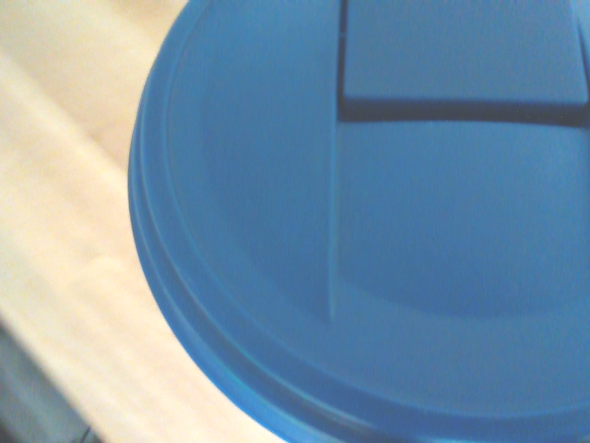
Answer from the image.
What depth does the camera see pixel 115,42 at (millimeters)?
The range from the camera to pixel 115,42 is 383 millimeters.
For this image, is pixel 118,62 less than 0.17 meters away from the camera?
No.
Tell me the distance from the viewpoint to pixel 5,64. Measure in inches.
Along the camera's viewing axis, pixel 5,64 is 15 inches out.
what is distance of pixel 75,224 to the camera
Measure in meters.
Pixel 75,224 sits 0.36 meters from the camera.
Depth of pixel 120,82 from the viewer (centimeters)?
The z-distance from the camera to pixel 120,82 is 38 centimeters.
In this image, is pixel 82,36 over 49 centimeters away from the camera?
No.
